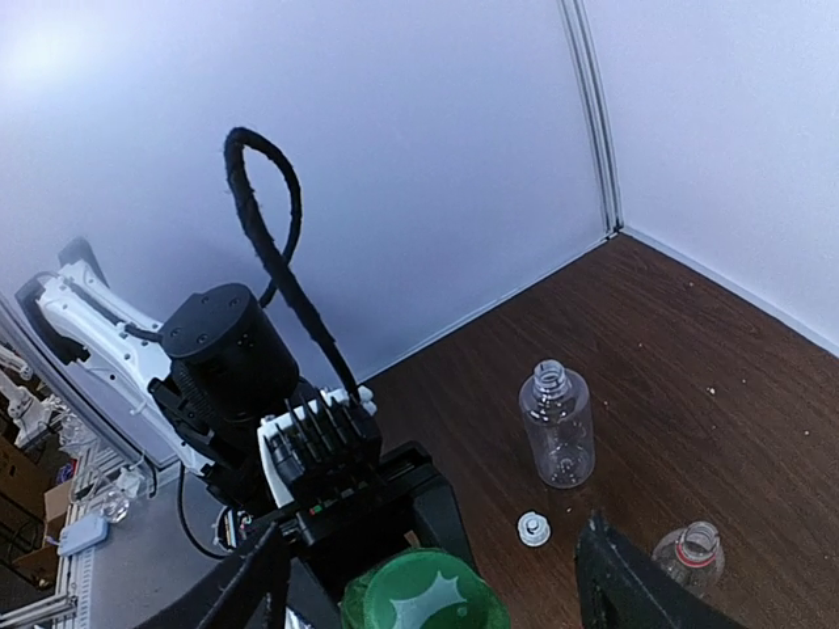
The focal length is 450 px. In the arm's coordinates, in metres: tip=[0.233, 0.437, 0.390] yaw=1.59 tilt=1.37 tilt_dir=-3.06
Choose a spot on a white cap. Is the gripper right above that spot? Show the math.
White cap: pixel (534, 530)
Spot straight below the gripper: (470, 591)
Error right in the image ≈ -0.003 m
Error up in the image ≈ 0.163 m
Image right, in the arm's axes = (cos(yaw), sin(yaw)) = (cos(1.59), sin(1.59)) = (-0.019, 1.000)
Image up, in the arm's axes = (-sin(yaw), cos(yaw)) = (-1.000, -0.019)
Move = error right * image right + error up * image up = -0.003 * (-0.019, 1.000) + 0.163 * (-1.000, -0.019) = (-0.163, -0.006) m
Target = tip + move = (0.233, 0.437) + (-0.163, -0.006) = (0.070, 0.431) m
Length of the move = sqrt((-0.163)^2 + (-0.006)^2) = 0.163 m
Lined up (within 0.02 m)? 0.163 >= 0.02, so no
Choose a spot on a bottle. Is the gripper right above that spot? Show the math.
Bottle: pixel (555, 402)
Spot straight below the gripper: (470, 591)
Error right in the image ≈ 0.046 m
Error up in the image ≈ 0.221 m
Image right, in the arm's axes = (cos(yaw), sin(yaw)) = (cos(1.59), sin(1.59)) = (-0.019, 1.000)
Image up, in the arm's axes = (-sin(yaw), cos(yaw)) = (-1.000, -0.019)
Move = error right * image right + error up * image up = 0.046 * (-0.019, 1.000) + 0.221 * (-1.000, -0.019) = (-0.222, 0.042) m
Target = tip + move = (0.233, 0.437) + (-0.222, 0.042) = (0.011, 0.479) m
Length of the move = sqrt((-0.222)^2 + 0.042^2) = 0.226 m
Lined up (within 0.02 m)? 0.226 >= 0.02, so no
